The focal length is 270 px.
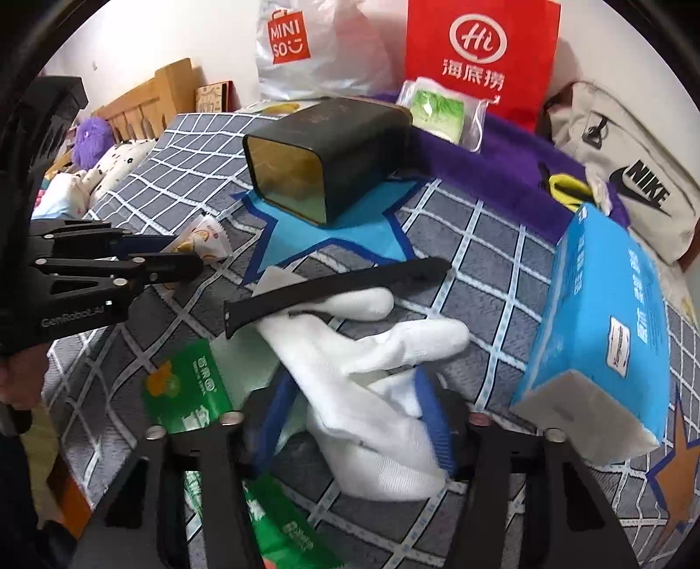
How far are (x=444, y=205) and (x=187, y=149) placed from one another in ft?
1.12

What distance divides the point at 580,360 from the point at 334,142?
0.17 metres

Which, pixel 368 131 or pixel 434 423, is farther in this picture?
pixel 368 131

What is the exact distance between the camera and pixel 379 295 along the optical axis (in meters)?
0.14

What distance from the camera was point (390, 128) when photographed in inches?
6.91

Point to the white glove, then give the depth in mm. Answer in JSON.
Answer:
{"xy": [362, 372], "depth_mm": 107}

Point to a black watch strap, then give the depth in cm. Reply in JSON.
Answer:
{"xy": [332, 284], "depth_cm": 13.5}

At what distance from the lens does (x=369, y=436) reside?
89 mm

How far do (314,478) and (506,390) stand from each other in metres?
0.10

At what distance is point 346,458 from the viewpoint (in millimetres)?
95

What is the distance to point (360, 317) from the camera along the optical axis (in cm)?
13.6

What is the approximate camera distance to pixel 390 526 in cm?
8.6

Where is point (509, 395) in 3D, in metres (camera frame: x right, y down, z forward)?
(0.081, 0.051, 0.118)

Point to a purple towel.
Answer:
(494, 161)

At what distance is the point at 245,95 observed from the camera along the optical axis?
57.6cm

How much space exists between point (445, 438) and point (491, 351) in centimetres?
7.8

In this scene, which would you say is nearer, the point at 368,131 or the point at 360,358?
the point at 360,358

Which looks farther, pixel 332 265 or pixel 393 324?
pixel 332 265

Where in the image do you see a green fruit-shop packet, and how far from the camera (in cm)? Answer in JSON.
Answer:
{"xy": [188, 389], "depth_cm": 10.5}

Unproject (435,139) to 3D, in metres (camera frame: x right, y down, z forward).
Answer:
(0.069, -0.138, 0.198)

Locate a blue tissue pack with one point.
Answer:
(613, 314)

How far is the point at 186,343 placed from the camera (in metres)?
0.13
